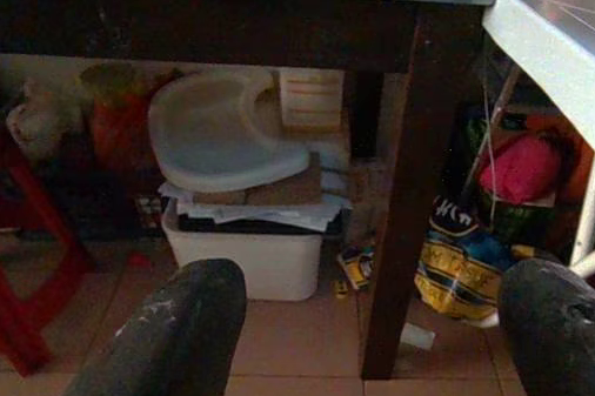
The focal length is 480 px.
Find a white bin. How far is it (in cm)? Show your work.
Position in the image: (280, 266)
Endpoints: (167, 238), (318, 274)
Apparent size = sqrt((318 - 167)^2 + (274 - 238)^2) = 155 px
Physical size ≈ 30.8 cm
Distance from the camera = focal length * physical size / apparent size = 480 * 30.8 / 155 = 95.4 cm
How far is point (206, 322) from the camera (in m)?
0.077
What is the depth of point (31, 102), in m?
0.977
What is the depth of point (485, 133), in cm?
95.9
